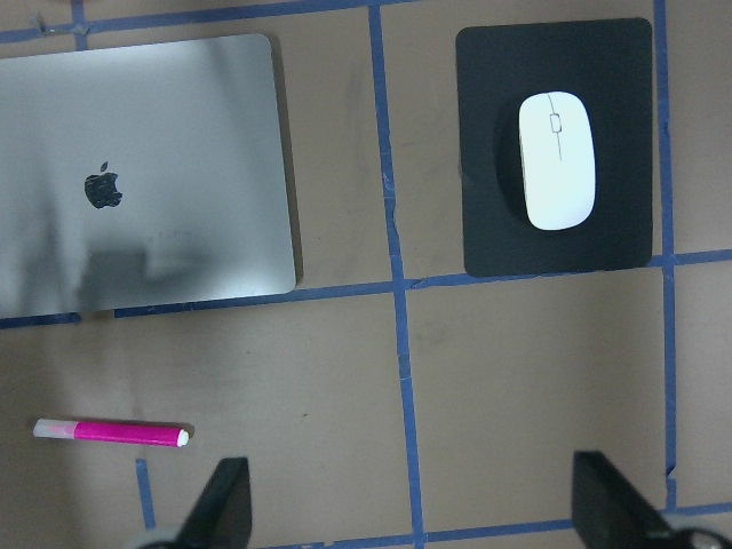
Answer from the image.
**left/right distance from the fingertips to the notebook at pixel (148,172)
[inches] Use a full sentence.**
The left-right offset of the notebook at pixel (148,172) with respect to the end effector is 7.7 in to the left.

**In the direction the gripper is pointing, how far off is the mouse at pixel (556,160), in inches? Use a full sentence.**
The forward offset of the mouse at pixel (556,160) from the gripper's fingertips along the approach axis is 11.1 in.

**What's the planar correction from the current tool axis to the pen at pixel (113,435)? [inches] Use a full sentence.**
The gripper should go 9.4 in to the left and 4.6 in down.

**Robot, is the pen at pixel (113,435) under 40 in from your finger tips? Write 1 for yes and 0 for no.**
1

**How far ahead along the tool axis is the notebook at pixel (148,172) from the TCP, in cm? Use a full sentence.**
In the gripper's forward direction, the gap from the tips to the notebook at pixel (148,172) measures 29.7 cm.

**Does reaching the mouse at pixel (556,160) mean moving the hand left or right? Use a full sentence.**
The mouse at pixel (556,160) is positioned to the gripper's right.

